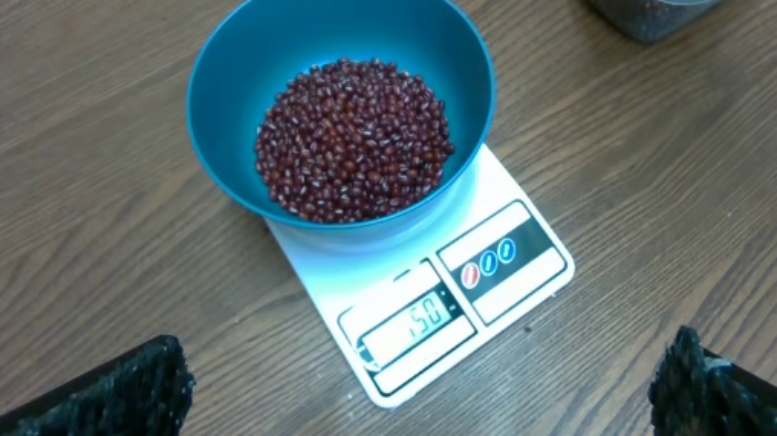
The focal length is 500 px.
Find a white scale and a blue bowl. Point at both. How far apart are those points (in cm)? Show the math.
White scale: at (421, 288), depth ≈ 30.9 cm
Blue bowl: at (357, 13), depth ≈ 32.2 cm
Gap in the image plane ≈ 18.1 cm
Depth gap = 32.2 − 30.9 = 1.3 cm
Straight-line distance = √(gap in the image plane² + depth gap²) = √(18.1² + 1.3²) = 18.1 cm
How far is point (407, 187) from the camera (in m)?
0.30
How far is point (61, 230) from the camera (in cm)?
34.3
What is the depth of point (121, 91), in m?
0.39
